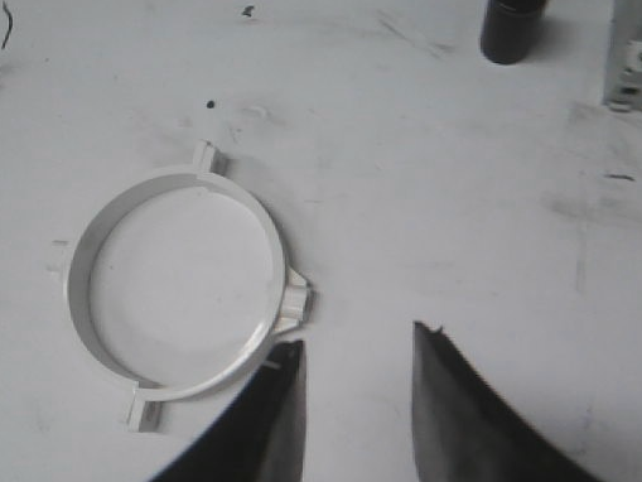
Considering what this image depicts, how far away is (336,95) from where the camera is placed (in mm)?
361

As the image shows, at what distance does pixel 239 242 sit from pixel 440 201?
0.114 metres

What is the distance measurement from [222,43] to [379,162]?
0.408 ft

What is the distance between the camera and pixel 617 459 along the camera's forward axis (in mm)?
292

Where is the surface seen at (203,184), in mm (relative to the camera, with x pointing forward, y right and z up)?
(353, -66, 32)

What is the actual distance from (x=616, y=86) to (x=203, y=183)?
8.87 inches

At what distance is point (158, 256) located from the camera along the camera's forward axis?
35.0 cm

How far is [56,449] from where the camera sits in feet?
1.087

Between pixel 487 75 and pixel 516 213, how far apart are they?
0.084 m

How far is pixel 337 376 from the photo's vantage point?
1.052 feet

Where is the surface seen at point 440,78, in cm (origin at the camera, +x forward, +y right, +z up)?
(35.4, 6.9, 9.4)

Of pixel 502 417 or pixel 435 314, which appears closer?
pixel 502 417

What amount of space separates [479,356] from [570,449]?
5.9 cm

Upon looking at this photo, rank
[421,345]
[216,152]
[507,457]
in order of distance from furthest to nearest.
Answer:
[216,152] > [421,345] > [507,457]

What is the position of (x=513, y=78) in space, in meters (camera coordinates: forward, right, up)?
(0.348, 0.110, 0.093)

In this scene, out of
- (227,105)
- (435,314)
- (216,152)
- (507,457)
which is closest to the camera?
(507,457)

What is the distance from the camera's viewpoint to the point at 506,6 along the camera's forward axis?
1.008 ft

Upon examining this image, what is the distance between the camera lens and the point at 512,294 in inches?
12.53

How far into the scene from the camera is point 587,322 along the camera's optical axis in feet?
1.015

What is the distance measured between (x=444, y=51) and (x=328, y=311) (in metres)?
0.166

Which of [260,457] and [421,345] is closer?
[260,457]

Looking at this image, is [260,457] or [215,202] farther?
[215,202]

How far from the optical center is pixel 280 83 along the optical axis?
1.206 feet
